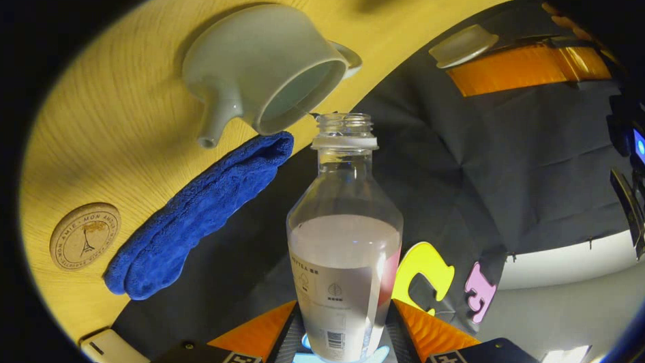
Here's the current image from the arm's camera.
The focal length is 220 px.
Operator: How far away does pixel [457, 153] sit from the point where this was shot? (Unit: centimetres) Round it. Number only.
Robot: 60
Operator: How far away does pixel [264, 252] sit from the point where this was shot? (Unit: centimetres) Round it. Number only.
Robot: 49
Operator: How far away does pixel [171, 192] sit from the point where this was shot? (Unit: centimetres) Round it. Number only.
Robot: 22
